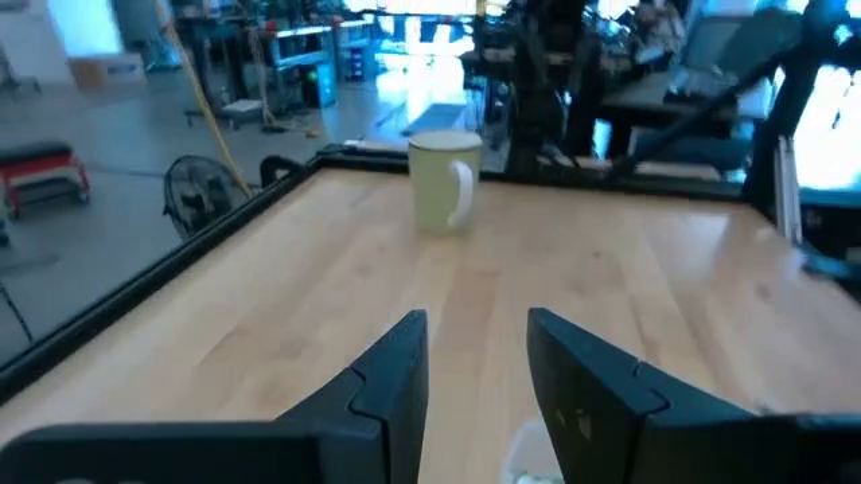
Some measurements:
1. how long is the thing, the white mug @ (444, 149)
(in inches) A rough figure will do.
~5 inches
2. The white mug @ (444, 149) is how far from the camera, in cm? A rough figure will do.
~52 centimeters
